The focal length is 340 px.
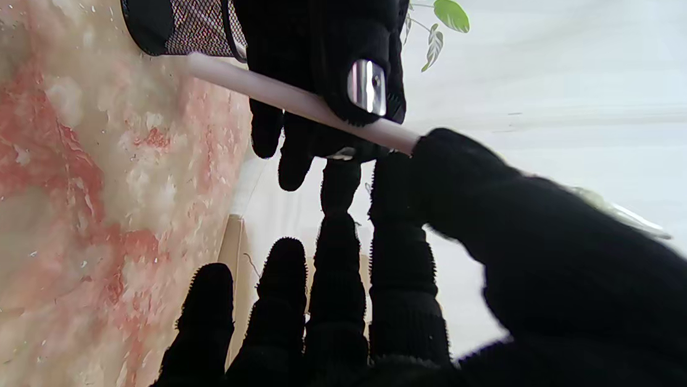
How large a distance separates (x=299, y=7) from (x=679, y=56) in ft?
3.497

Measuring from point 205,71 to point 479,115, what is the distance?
0.725 m

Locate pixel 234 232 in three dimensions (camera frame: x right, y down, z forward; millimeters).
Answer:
(-188, 66, 578)

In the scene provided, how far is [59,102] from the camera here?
0.240 m

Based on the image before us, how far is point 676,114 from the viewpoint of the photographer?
72.4 centimetres

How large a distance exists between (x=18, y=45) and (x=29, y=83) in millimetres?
24

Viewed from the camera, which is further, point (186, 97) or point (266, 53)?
point (186, 97)

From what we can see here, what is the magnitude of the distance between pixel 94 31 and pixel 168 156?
14.8cm

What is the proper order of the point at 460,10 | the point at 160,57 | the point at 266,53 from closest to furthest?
the point at 266,53 < the point at 160,57 < the point at 460,10

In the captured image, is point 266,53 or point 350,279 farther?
point 266,53

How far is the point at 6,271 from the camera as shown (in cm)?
21.0

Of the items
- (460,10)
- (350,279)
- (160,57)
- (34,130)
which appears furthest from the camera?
(460,10)

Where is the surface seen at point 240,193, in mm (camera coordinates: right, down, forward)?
(-189, -1, 614)

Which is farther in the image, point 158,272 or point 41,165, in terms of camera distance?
point 158,272

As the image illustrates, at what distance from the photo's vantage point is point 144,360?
371mm

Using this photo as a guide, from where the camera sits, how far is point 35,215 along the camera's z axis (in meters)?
0.228

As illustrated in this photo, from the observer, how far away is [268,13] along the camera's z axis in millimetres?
164

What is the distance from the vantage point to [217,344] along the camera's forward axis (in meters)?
0.127

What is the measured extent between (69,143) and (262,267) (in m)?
0.343

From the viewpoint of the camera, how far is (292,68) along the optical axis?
182mm

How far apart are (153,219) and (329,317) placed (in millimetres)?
312

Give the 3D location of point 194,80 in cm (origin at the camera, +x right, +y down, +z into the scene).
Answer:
(-19.3, -14.6, 43.1)

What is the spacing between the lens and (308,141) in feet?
0.666
